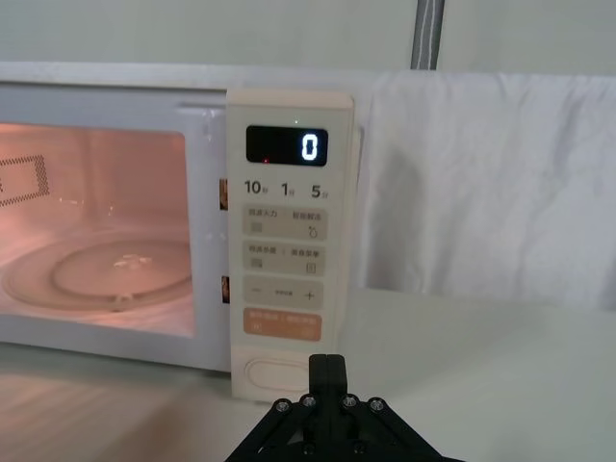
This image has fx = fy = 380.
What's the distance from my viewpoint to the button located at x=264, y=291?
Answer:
approx. 27.0 cm
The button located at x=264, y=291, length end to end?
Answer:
approx. 5.6 cm
